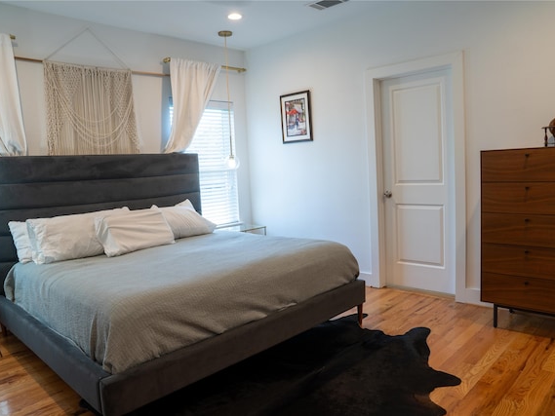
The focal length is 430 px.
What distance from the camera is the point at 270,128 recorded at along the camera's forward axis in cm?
491

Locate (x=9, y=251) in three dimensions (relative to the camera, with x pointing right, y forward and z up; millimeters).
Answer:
(-2019, 3289, -331)

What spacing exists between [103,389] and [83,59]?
9.91 feet

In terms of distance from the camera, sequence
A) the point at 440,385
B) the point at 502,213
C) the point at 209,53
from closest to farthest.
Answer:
1. the point at 440,385
2. the point at 502,213
3. the point at 209,53

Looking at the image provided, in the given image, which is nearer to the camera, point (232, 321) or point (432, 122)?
point (232, 321)

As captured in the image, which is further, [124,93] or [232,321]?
[124,93]

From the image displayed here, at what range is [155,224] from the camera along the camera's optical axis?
3.45 meters

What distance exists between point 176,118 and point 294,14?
1492 mm

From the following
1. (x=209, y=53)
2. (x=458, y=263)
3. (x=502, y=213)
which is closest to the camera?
(x=502, y=213)

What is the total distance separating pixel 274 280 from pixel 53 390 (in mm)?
1429

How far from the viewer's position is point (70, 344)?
2236mm

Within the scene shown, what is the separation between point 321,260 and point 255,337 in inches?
28.9

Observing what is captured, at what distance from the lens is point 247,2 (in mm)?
3578

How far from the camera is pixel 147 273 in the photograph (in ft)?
8.11

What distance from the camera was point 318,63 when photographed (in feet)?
14.3

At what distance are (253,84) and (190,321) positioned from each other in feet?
11.5

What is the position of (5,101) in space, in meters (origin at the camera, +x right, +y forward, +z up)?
(-2.07, 3.32, 0.81)

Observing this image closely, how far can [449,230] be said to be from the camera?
3706 millimetres

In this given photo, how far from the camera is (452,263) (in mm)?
3727

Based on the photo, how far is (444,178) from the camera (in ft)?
12.1

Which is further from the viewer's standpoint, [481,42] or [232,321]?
[481,42]

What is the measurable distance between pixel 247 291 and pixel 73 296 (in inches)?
35.5

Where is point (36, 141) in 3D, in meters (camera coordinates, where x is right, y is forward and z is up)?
(-1.98, 3.59, 0.55)
